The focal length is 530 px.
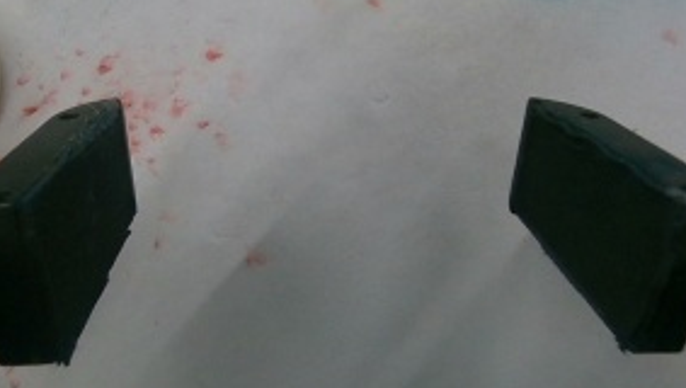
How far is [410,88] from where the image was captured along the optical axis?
0.429ft

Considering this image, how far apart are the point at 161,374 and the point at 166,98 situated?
7.0 centimetres

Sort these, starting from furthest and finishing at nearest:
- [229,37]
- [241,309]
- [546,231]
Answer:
[229,37] → [241,309] → [546,231]

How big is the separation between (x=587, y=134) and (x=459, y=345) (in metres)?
0.05

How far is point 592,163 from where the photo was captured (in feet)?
0.27

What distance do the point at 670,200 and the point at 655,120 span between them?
6.2 centimetres

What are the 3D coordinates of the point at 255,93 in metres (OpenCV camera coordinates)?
(-0.023, -0.026, 0.135)

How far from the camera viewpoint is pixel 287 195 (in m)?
0.12

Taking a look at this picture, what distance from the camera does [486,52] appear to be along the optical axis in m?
0.13

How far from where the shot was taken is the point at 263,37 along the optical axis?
0.14 metres

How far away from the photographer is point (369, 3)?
0.460ft

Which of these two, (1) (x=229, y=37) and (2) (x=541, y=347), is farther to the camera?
(1) (x=229, y=37)

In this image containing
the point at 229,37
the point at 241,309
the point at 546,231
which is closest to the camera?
the point at 546,231

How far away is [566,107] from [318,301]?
0.06 m

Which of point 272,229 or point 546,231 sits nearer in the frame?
point 546,231

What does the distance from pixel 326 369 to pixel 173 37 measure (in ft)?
0.32

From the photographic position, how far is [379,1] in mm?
140

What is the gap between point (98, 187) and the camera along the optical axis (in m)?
0.09

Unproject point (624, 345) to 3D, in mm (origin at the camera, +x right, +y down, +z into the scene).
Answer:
(40, 22, 80)

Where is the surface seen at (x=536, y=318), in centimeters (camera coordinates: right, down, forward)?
(3.9, 2.5, 11.1)

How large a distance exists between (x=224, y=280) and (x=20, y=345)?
0.165 feet

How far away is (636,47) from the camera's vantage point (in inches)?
5.06

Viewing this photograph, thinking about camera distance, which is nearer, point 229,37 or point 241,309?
point 241,309
